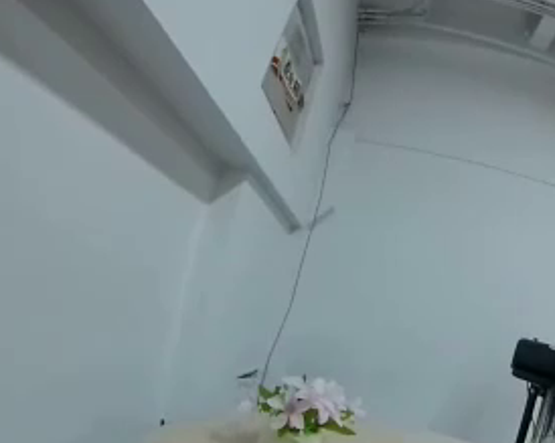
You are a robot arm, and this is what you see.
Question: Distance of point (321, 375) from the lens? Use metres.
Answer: 1.487 m

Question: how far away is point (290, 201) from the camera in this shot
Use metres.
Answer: 1.421 m

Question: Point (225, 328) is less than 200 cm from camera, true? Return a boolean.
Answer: true

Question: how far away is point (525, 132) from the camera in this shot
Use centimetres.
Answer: 161.9 cm

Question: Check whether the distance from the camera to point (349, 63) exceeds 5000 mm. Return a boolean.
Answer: false

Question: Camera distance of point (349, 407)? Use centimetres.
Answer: 50.3 cm

